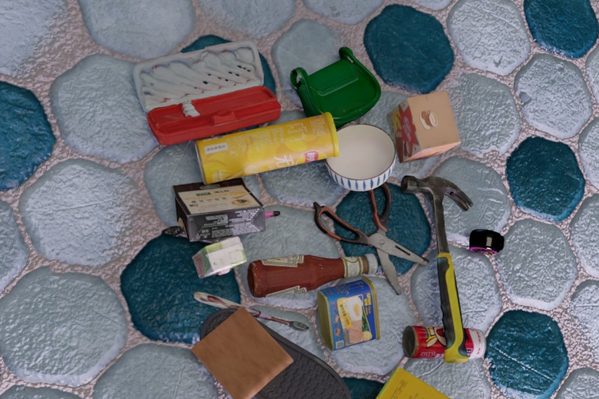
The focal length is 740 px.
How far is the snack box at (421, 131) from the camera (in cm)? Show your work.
Edges: (392, 134), (454, 118)
Real size parallel to the image plane ≈ 10.9 cm
Apparent size = √((454 - 392)² + (134 - 118)²) = 64 px
Depth = focal length · real size / apparent size = 740 · 10.9 / 64 = 126.0 cm
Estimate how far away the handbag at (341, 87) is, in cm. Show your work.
Edges: (303, 110), (376, 76)
Real size parallel to the image plane ≈ 13.2 cm
Apparent size = √((376 - 303)² + (110 - 76)²) = 81 px
Depth = focal length · real size / apparent size = 740 · 13.2 / 81 = 120.6 cm
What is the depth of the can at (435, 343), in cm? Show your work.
Edges: (402, 342), (486, 342)
Real size parallel to the image plane ≈ 14.0 cm
Apparent size = 486 - 402 = 84 px
Depth = focal length · real size / apparent size = 740 · 14.0 / 84 = 123.3 cm
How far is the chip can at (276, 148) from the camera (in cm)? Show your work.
Edges: (198, 162), (337, 132)
Real size parallel to the image plane ≈ 21.8 cm
Apparent size = √((337 - 198)² + (162 - 132)²) = 142 px
Depth = focal length · real size / apparent size = 740 · 21.8 / 142 = 113.6 cm
